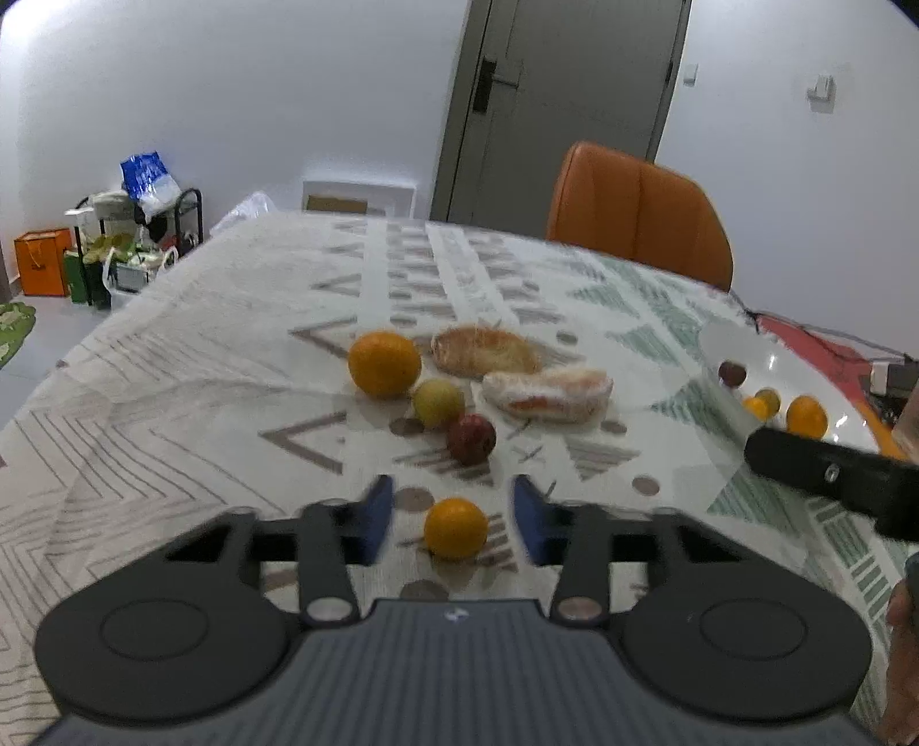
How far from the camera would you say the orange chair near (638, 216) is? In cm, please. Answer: The orange chair near (638, 216) is at a depth of 78.2 centimetres.
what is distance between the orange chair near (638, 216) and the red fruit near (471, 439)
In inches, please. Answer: The red fruit near (471, 439) lies at a distance from the orange chair near (638, 216) of about 31.0 inches.
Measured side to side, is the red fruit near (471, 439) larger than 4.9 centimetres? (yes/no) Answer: no
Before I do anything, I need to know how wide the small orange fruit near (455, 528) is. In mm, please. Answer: The small orange fruit near (455, 528) has a width of 24 millimetres.
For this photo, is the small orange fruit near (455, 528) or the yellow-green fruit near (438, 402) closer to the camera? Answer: In this photo, of the small orange fruit near (455, 528) and the yellow-green fruit near (438, 402), the one closer to the camera is the small orange fruit.
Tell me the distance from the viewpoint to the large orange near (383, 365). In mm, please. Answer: The estimated depth of the large orange near (383, 365) from the camera is 215 millimetres.
